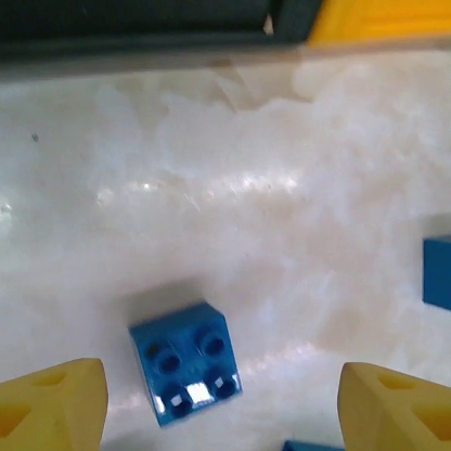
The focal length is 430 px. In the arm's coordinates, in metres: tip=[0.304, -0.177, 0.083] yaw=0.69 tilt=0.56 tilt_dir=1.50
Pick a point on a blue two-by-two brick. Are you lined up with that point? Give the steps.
Blue two-by-two brick: at (187, 362)
Spot straight below the gripper: (149, 310)
Offset right in the image ≈ 0.009 m
Offset up in the image ≈ -0.015 m
Image right, in the arm's axes = (cos(yaw), sin(yaw)) = (cos(0.69), sin(0.69)) = (0.771, 0.637)
Image up, in the arm's axes = (-sin(yaw), cos(yaw)) = (-0.637, 0.771)
Move = offset right × image right + offset up × image up = 0.009 × (0.771, 0.637) + (-0.015) × (-0.637, 0.771) = (0.016, -0.006) m
Target = tip + move = (0.304, -0.177) + (0.016, -0.006) = (0.320, -0.183) m
Distance to move = √(0.016² + (-0.006)²) = 0.017 m
Lined up (within 0.02 m)? 0.017 < 0.02, so yes
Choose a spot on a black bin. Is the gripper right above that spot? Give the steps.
Black bin: at (97, 7)
Spot straight below the gripper: (149, 310)
Offset right in the image ≈ -0.023 m
Offset up in the image ≈ 0.089 m
Image right, in the arm's axes = (cos(yaw), sin(yaw)) = (cos(0.69), sin(0.69)) = (0.771, 0.637)
Image up, in the arm's axes = (-sin(yaw), cos(yaw)) = (-0.637, 0.771)
Move = offset right × image right + offset up × image up = -0.023 × (0.771, 0.637) + 0.089 × (-0.637, 0.771) = (-0.074, 0.054) m
Target = tip + move = (0.304, -0.177) + (-0.074, 0.054) = (0.230, -0.123) m
Distance to move = √((-0.074)² + 0.054²) = 0.092 m
Lined up (within 0.02 m)? 0.092 ≥ 0.02, so no
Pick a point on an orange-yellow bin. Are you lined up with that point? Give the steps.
Orange-yellow bin: at (433, 1)
Spot straight below the gripper: (149, 310)
Offset right in the image ≈ 0.089 m
Offset up in the image ≈ 0.108 m
Image right, in the arm's axes = (cos(yaw), sin(yaw)) = (cos(0.69), sin(0.69)) = (0.771, 0.637)
Image up, in the arm's axes = (-sin(yaw), cos(yaw)) = (-0.637, 0.771)
Move = offset right × image right + offset up × image up = 0.089 × (0.771, 0.637) + 0.108 × (-0.637, 0.771) = (0.000, 0.140) m
Target = tip + move = (0.304, -0.177) + (0.000, 0.140) = (0.304, -0.037) m
Distance to move = √(0.000² + 0.140²) = 0.140 m
Lined up (within 0.02 m)? 0.140 ≥ 0.02, so no
